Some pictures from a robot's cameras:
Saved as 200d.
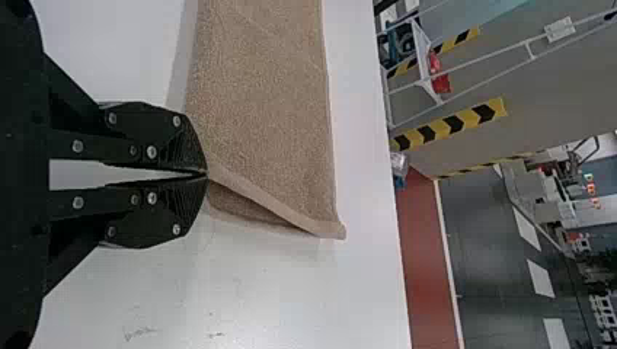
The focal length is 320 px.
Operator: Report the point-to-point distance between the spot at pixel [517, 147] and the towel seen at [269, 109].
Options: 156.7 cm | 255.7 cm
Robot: 255.7 cm
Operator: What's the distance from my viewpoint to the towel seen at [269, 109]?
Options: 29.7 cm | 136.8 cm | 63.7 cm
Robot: 29.7 cm
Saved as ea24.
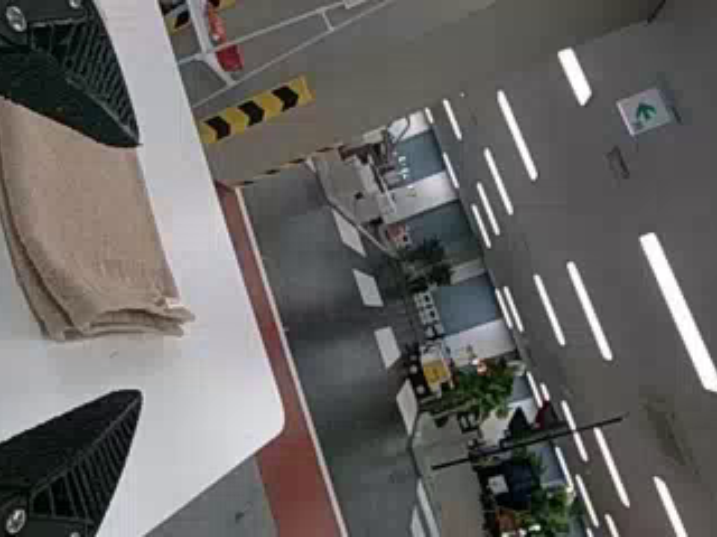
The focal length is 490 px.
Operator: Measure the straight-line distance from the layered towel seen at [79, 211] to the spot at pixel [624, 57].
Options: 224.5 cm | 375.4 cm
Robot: 375.4 cm
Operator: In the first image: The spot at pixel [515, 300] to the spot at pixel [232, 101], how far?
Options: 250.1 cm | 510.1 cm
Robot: 510.1 cm
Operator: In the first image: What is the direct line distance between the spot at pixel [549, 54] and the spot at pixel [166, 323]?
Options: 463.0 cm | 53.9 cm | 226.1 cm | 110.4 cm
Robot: 226.1 cm
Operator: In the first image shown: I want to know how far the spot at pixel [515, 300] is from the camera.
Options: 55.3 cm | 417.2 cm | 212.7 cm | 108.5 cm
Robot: 417.2 cm
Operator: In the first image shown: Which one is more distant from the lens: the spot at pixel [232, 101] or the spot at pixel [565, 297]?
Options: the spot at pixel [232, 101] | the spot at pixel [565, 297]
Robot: the spot at pixel [565, 297]
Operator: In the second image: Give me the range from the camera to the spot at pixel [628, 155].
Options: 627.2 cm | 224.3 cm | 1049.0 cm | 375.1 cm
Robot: 375.1 cm
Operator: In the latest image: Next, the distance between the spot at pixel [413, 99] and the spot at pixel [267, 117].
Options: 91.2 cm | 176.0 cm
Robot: 91.2 cm
